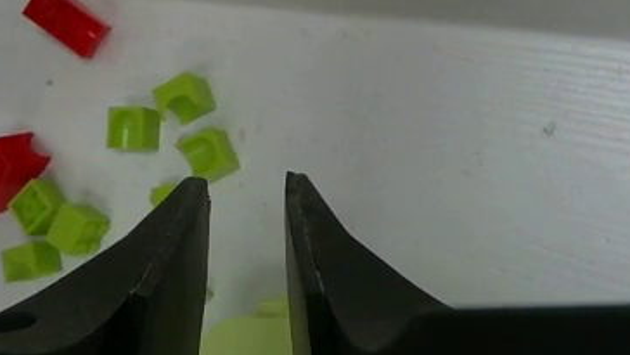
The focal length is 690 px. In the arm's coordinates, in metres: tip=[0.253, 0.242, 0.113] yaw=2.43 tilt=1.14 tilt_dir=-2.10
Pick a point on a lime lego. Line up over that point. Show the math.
Lime lego: pixel (250, 348)
Where the gripper would land: (359, 215)
Gap right in the image ~ -0.027 m
Gap up in the image ~ -0.041 m
Image right, in the arm's axes = (cos(yaw), sin(yaw)) = (cos(2.43), sin(2.43)) = (-0.757, 0.653)
Image up, in the arm's axes = (-sin(yaw), cos(yaw)) = (-0.653, -0.757)
Move = gap right * image right + gap up * image up = -0.027 * (-0.757, 0.653) + (-0.041) * (-0.653, -0.757) = (0.047, 0.013) m
New position = tip + move = (0.253, 0.242) + (0.047, 0.013) = (0.300, 0.255) m
Length of the move = sqrt(0.047**2 + 0.013**2) = 0.049 m
Lined up before the move (within 0.02 m)? 0.049 >= 0.02, so no
